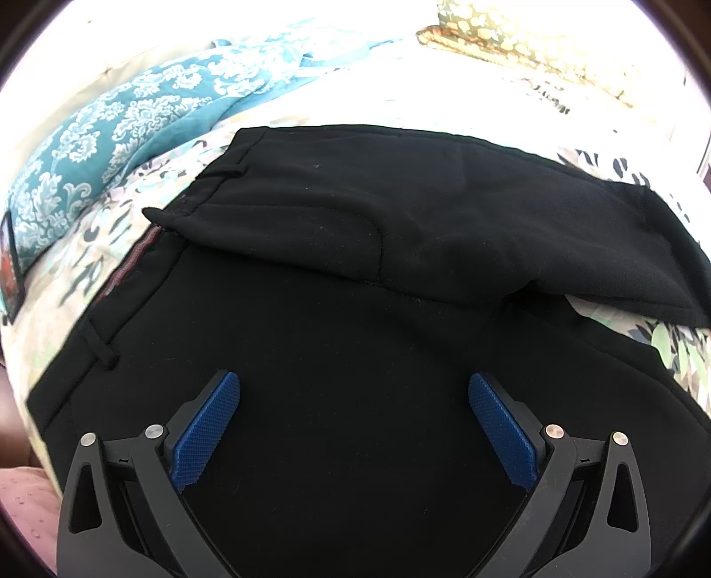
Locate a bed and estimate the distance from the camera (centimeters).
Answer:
(510,102), 32.5 centimeters

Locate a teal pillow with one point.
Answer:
[119,147]

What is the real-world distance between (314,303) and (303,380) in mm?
33

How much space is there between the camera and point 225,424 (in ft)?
0.29

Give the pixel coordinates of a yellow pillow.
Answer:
(533, 40)

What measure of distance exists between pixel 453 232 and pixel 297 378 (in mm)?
98

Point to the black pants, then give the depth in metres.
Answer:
(365, 355), 0.107 metres

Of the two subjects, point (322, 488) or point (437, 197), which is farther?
point (437, 197)

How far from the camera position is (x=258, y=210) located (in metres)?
0.14

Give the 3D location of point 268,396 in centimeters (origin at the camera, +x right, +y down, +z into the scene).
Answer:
(-3.4, 4.1, 10.1)

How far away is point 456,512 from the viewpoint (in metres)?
0.07

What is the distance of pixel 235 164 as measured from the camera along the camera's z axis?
0.20 m

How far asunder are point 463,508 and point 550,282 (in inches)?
4.16

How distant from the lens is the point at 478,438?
90mm

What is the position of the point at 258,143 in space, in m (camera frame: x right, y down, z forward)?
(-0.089, -0.142, 0.220)

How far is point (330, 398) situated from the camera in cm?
10.0

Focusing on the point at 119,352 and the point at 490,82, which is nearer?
the point at 119,352

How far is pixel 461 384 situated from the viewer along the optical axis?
10.1 cm

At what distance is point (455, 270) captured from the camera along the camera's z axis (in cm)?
11.2

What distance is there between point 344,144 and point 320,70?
45.6cm

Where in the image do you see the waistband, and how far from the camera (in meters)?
[133, 266], 0.151 meters

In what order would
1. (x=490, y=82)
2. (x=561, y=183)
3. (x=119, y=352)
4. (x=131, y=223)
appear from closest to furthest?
(x=119, y=352), (x=561, y=183), (x=131, y=223), (x=490, y=82)
